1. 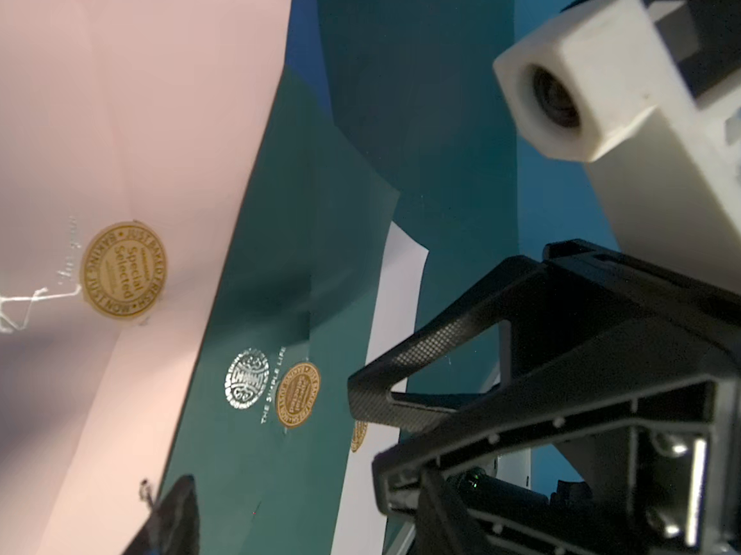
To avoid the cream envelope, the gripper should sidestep right.
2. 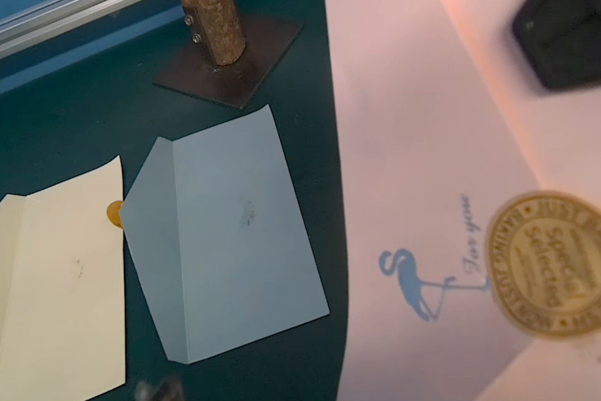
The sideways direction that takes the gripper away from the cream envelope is right.
